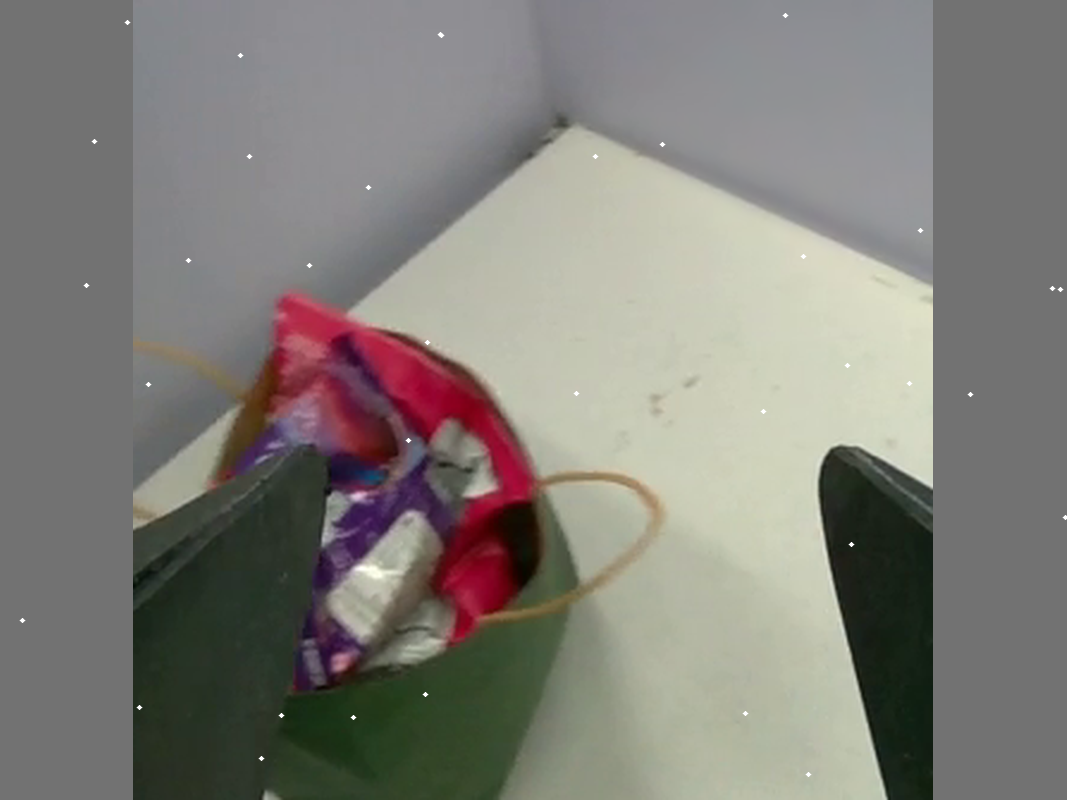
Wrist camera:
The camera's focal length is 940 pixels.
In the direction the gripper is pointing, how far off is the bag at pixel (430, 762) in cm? 6.0
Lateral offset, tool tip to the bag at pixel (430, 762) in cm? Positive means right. -7.3
